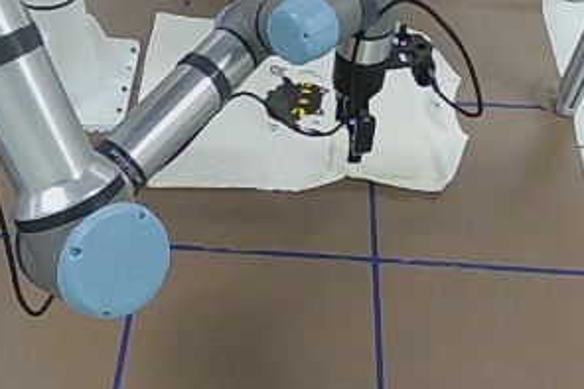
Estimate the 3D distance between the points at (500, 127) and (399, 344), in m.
0.55
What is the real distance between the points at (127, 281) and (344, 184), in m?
0.71
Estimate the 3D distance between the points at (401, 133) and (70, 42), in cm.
64.7
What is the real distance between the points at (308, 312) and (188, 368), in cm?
21.5
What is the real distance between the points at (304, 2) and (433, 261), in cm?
55.8
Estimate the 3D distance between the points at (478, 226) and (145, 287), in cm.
76.9
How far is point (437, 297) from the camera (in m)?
1.19
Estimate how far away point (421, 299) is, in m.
1.19
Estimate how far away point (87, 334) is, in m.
1.15
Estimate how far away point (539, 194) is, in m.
1.32
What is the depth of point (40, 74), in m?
0.65
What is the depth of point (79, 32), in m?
1.34
